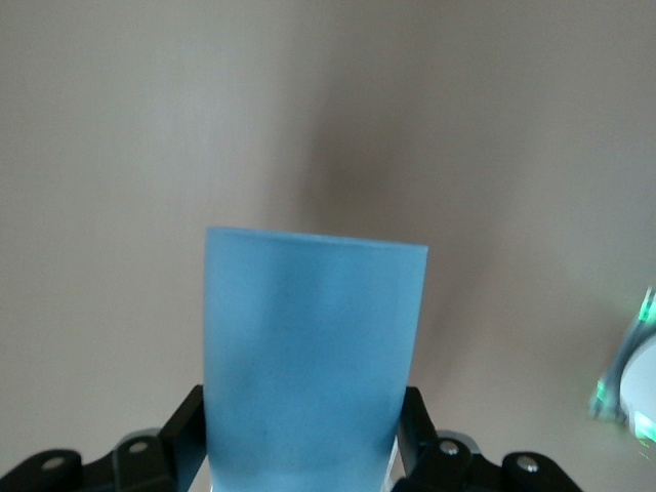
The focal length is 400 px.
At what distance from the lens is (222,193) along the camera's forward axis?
1.313ft

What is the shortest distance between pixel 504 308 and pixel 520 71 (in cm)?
27.4

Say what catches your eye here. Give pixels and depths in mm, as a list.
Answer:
- cup (313,347): 108 mm

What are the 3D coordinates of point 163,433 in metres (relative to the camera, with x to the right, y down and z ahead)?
(-0.051, 0.055, 0.119)

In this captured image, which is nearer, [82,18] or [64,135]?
[82,18]

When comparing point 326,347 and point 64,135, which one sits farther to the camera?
point 64,135

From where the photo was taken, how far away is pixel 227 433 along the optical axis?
0.394ft

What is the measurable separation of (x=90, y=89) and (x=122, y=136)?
46 mm

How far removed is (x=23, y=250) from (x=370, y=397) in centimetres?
41.5

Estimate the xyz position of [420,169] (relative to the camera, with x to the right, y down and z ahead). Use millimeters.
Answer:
(96, -87, 426)

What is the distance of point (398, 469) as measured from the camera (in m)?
0.296

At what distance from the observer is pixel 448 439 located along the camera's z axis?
11.5 cm

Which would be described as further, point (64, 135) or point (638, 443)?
point (638, 443)

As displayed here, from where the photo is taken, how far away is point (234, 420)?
117mm

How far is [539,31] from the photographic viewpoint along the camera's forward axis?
404mm

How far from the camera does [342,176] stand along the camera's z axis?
0.415m

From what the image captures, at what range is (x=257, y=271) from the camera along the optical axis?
0.341 ft
